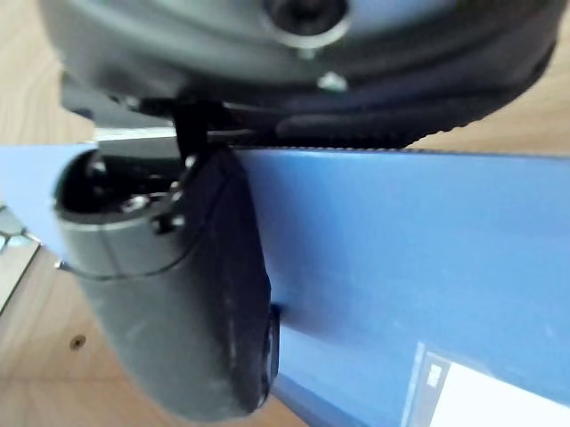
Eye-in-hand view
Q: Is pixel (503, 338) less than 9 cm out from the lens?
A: Yep
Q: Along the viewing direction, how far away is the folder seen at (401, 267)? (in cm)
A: 6.2 cm
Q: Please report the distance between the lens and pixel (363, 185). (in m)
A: 0.055 m
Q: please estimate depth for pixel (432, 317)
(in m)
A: 0.066 m
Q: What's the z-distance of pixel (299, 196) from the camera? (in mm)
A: 64 mm
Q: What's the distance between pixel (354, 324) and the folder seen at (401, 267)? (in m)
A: 0.030 m
